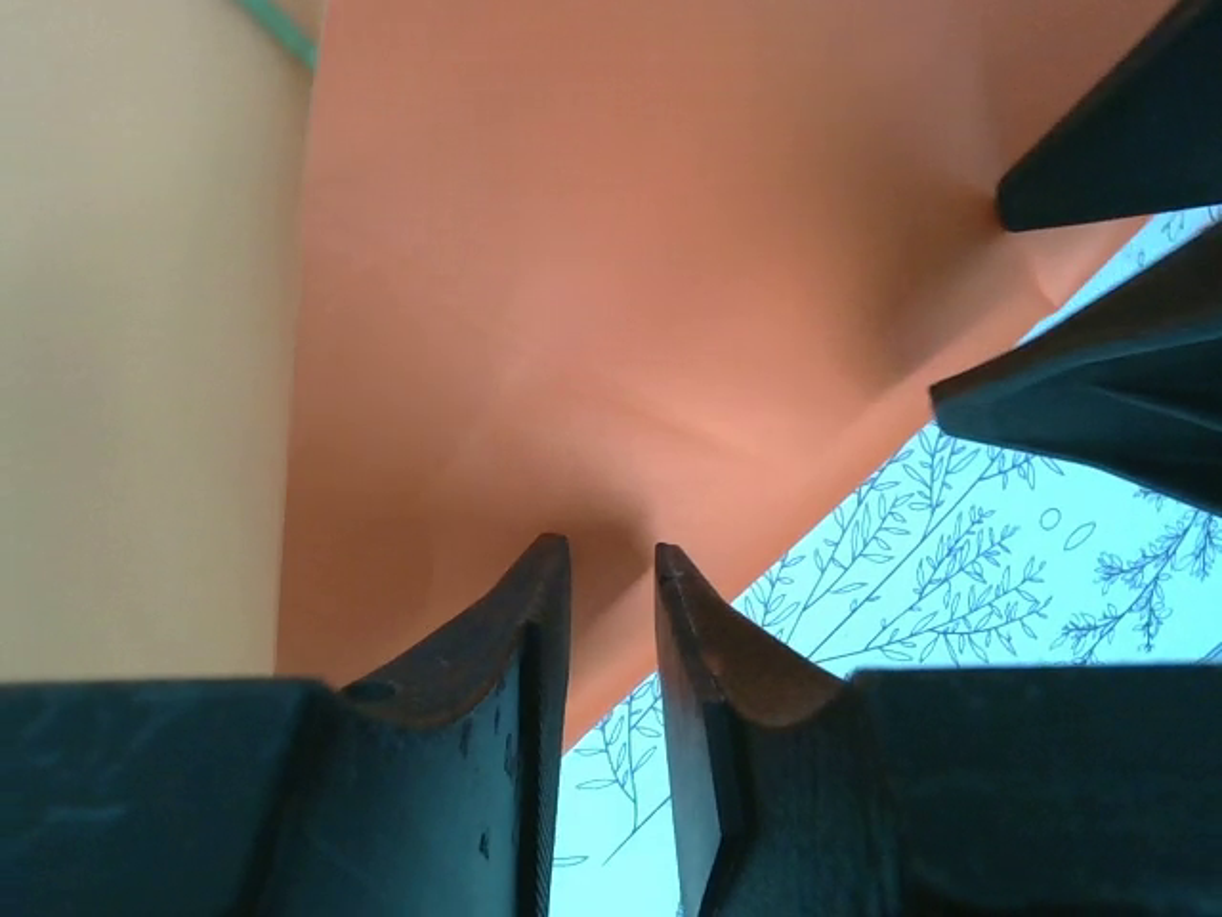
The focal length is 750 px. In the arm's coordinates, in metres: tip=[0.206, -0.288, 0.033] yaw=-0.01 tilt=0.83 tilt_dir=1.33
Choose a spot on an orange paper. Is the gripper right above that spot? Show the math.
Orange paper: pixel (652, 262)
Going straight down, the gripper lands at: (594, 541)
Gap right in the image ~ 0.012 m
Gap up in the image ~ 0.060 m
Image right, in the arm's axes = (cos(yaw), sin(yaw)) = (cos(-0.01), sin(-0.01)) = (1.000, -0.010)
Image up, in the arm's axes = (-sin(yaw), cos(yaw)) = (0.010, 1.000)
Move = gap right * image right + gap up * image up = 0.012 * (1.000, -0.010) + 0.060 * (0.010, 1.000) = (0.013, 0.060) m
Target = tip + move = (0.206, -0.288) + (0.013, 0.060) = (0.219, -0.228) m
Length of the move = sqrt(0.013**2 + 0.060**2) = 0.061 m
Lined up (within 0.02 m)? 0.061 >= 0.02, so no
